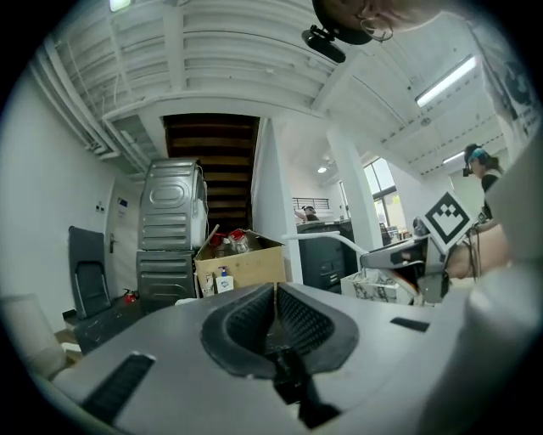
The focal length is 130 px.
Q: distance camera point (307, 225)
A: 1279 mm.
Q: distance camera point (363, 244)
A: 1211 mm.
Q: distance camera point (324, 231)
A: 1325 mm.
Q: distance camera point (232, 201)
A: 2346 mm.
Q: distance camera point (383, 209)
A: 3659 mm.
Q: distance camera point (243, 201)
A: 2408 mm.
